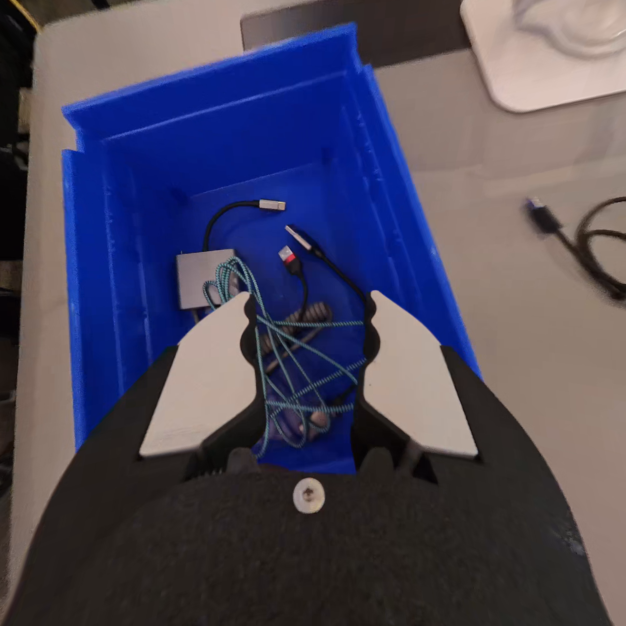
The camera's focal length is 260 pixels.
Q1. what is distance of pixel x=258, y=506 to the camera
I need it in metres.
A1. Looks like 0.047 metres.

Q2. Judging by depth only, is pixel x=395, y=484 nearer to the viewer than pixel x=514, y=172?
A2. yes

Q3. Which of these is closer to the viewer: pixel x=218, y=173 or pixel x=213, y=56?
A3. Looks like pixel x=218, y=173.

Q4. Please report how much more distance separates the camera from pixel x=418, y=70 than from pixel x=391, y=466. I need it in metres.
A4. 0.229 metres, approximately.

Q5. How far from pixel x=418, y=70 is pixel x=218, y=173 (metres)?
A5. I'd say 0.244 metres.

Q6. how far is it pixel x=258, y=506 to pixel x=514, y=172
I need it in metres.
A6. Straight line: 0.339 metres.

